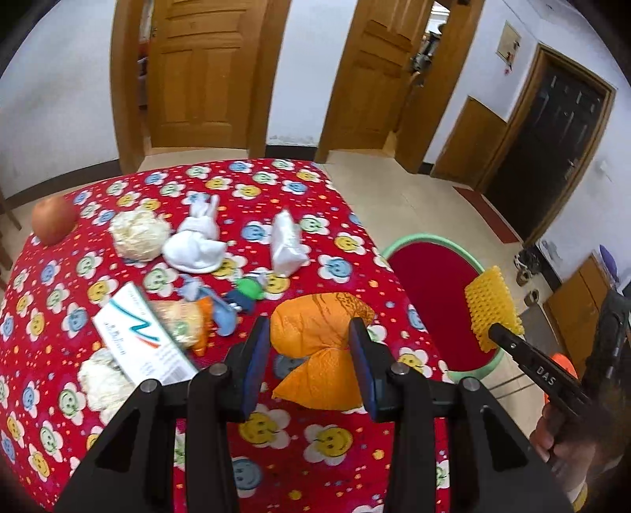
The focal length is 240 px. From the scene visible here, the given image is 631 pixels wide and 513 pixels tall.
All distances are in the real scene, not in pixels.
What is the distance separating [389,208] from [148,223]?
1.43m

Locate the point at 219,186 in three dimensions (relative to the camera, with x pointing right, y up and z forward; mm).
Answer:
(-137, 111, 326)

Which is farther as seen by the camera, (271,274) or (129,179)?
(129,179)

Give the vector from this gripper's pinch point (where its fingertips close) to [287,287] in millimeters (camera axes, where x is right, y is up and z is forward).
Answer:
(-25, 9, 106)

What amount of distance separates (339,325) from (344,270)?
157 mm

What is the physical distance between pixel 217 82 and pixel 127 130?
0.64 m

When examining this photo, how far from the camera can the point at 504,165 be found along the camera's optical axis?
6.048ft

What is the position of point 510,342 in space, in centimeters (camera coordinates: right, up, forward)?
(19.0, -7.8, 16.5)

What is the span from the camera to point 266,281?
0.778 feet

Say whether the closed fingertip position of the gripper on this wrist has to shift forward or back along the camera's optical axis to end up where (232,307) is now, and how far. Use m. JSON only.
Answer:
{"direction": "forward", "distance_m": 0.067}

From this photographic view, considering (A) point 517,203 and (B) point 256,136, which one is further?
(A) point 517,203

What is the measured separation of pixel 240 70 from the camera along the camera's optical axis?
1105 millimetres

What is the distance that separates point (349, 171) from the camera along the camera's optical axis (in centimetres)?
165.0

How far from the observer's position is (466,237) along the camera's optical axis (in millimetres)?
1463

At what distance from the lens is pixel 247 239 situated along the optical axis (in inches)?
10.58

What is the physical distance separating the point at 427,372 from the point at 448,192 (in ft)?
7.08

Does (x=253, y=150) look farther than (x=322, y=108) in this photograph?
Yes

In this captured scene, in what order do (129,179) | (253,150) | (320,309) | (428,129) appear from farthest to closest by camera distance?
(428,129) > (253,150) > (129,179) > (320,309)

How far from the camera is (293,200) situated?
1.098 feet

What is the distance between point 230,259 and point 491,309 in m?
0.29

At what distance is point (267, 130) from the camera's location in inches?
52.17

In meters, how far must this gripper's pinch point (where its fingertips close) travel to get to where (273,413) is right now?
0.09

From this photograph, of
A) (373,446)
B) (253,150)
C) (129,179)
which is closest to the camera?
(373,446)

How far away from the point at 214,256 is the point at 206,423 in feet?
0.61

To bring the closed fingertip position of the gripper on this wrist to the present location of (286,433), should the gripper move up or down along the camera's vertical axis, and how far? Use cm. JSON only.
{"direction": "down", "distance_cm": 9.4}

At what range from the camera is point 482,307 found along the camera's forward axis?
21.8cm

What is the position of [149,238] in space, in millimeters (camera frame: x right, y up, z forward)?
(-160, 23, 198)
